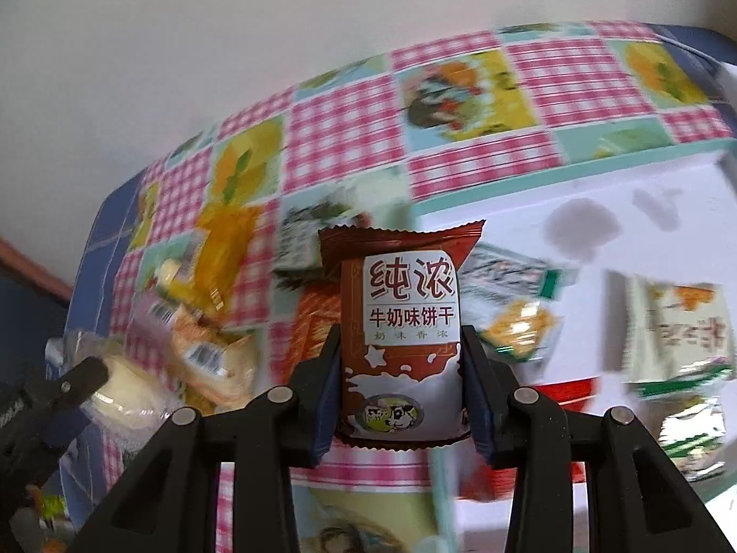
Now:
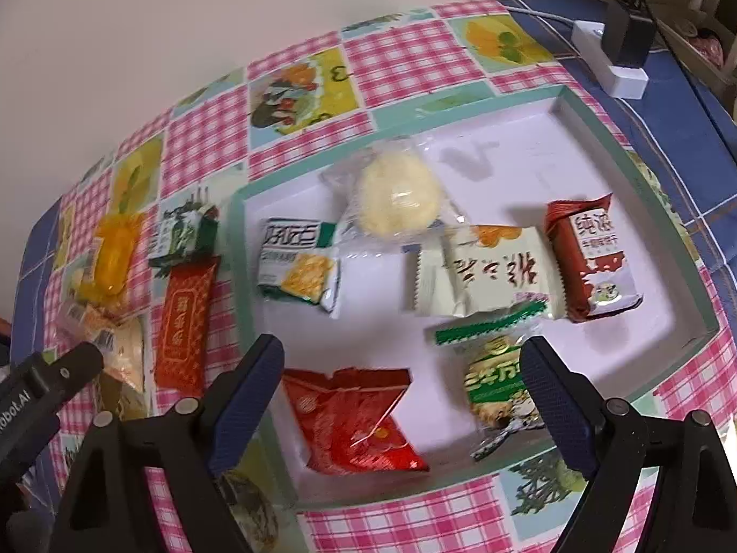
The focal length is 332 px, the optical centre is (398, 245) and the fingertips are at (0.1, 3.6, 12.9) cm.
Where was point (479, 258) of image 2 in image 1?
[682, 322]
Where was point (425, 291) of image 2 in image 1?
[638, 356]
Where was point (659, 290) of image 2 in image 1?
out of view
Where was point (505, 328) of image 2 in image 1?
[697, 387]
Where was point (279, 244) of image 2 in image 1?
[486, 279]
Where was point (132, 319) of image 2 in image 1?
[242, 333]
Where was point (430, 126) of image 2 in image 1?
[626, 165]
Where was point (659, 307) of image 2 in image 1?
out of view
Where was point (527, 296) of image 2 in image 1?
[716, 360]
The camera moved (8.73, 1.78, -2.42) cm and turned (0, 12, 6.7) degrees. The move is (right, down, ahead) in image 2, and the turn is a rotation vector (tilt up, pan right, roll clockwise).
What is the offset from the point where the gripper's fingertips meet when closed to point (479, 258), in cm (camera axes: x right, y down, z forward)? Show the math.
Match in image 1: (682, 322)
Lens distortion: too large to triangulate
Estimated depth ≈ 18.7 cm
Right of the camera = (x - centre x) × depth / focal length = (479 - 398) × 18.7 / 332 = 4.6 cm
Down from the camera = (y - centre y) × depth / focal length = (258 - 245) × 18.7 / 332 = 0.7 cm
Offset = (right, down, depth) - fingertips = (4.6, 0.7, 18.7) - (0.1, 3.6, 12.9) = (4.5, -2.9, 5.8) cm
Between the fingers? no
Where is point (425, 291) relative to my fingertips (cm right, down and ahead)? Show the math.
Match in image 1: (638, 356)
Lens distortion: too large to triangulate
Estimated depth ≈ 19.0 cm
Right of the camera = (x - centre x) × depth / focal length = (425 - 398) × 19.0 / 332 = 1.5 cm
Down from the camera = (y - centre y) × depth / focal length = (291 - 245) × 19.0 / 332 = 2.6 cm
Offset = (right, down, depth) - fingertips = (1.5, 2.6, 19.0) - (0.1, 3.6, 12.9) = (1.4, -1.0, 6.1) cm
Between the fingers? no
